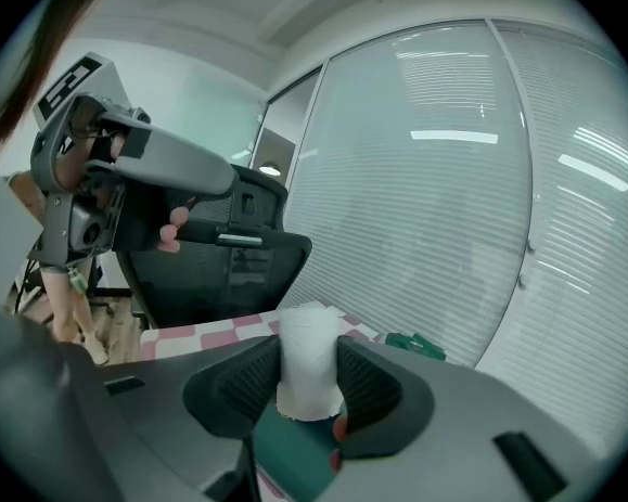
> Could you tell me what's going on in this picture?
A gripper is holding a white, roughly cylindrical object over a table with a pink and white checkered covering. Another hand-held gripper device is raised on the left, near a dark office chair. Behind them are large glass panels with blinds.
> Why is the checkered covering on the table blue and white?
It isn't blue; it's pink and white.
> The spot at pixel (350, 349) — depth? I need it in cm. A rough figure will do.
9
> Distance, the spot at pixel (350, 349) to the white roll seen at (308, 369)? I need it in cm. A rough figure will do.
3
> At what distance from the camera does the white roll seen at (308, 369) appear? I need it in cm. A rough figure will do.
9
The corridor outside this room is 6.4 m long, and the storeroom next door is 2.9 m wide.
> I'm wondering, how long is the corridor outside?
The corridor outside is 6.4 m long.
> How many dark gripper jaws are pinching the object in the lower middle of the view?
Two dark jaws are pinching it.
